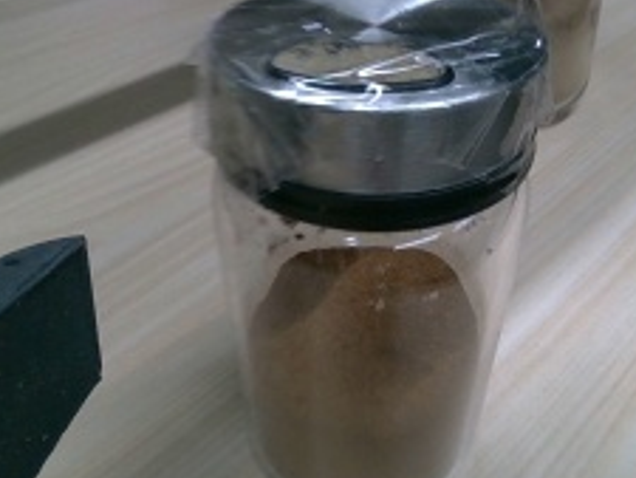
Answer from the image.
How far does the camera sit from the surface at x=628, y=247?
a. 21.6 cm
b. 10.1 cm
a. 21.6 cm

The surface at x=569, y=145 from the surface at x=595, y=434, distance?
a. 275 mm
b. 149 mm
b. 149 mm

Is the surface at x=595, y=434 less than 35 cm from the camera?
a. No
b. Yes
b. Yes

